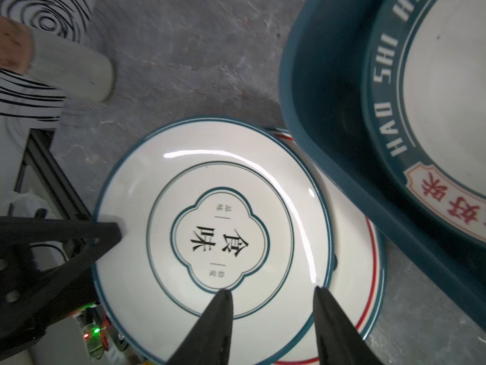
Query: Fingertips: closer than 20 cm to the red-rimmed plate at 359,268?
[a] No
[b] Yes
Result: [b]
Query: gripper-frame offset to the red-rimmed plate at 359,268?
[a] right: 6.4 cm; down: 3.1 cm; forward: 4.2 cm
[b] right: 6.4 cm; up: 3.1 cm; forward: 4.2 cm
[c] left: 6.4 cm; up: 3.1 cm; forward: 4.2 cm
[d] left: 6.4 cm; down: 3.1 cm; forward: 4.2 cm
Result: [a]
